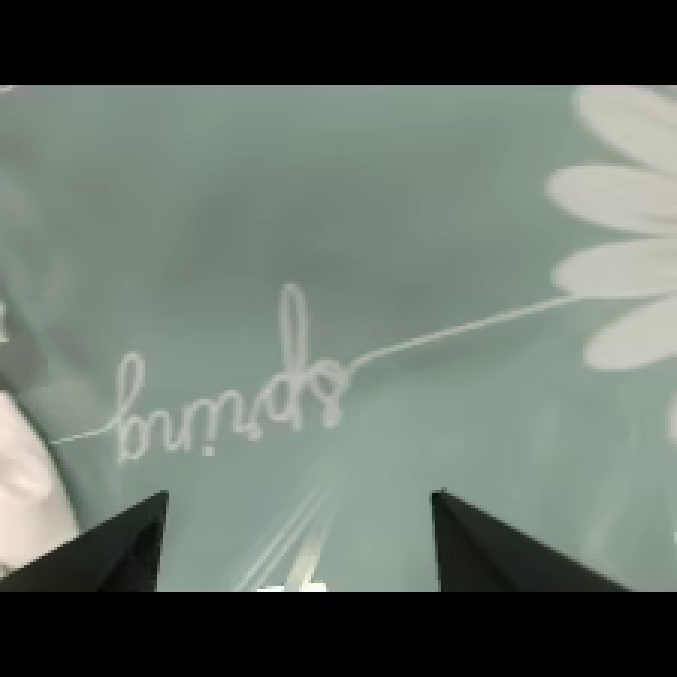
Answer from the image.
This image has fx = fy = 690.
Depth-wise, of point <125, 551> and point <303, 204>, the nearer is point <125, 551>.
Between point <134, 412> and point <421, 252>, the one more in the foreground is point <421, 252>.
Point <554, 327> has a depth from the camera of 0.17 metres.
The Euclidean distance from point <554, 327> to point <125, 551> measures 0.12 metres.
